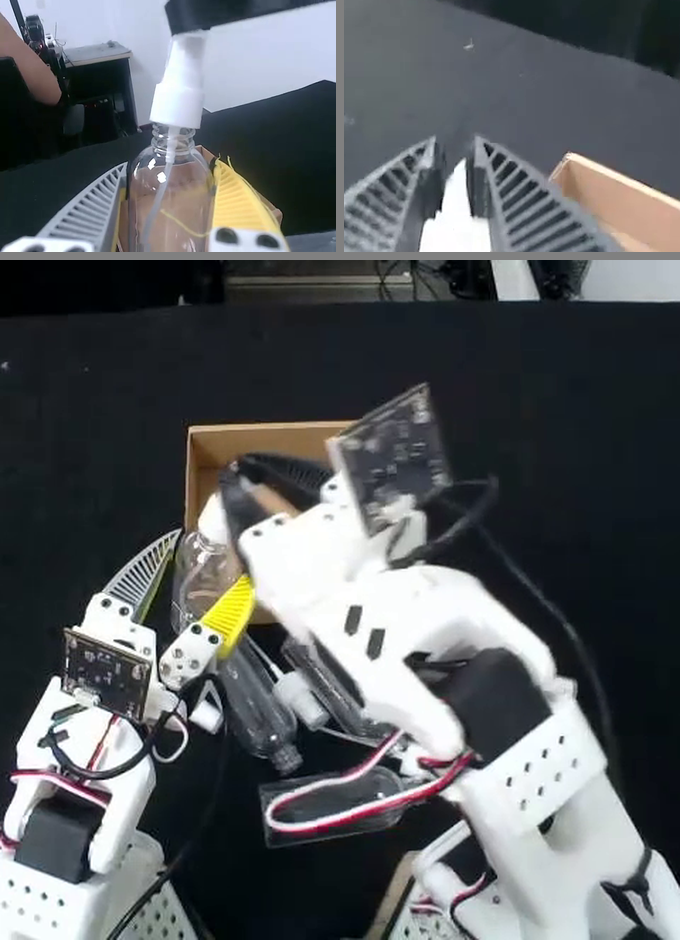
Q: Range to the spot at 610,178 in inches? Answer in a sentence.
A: The spot at 610,178 sits about 13.5 inches away.
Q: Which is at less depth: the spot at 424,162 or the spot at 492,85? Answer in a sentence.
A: The nearer one is the spot at 424,162.
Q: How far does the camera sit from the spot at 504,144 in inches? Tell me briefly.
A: About 16.7 inches from the camera.
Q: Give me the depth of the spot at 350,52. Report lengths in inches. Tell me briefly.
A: 19.9 inches, roughly.
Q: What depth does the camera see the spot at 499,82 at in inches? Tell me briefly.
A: Roughly 18.7 inches from the viewpoint.
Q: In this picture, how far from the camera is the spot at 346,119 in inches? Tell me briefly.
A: Somewhere near 17.5 inches.
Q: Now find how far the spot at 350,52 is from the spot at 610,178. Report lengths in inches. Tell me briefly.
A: Just about 11.8 inches.
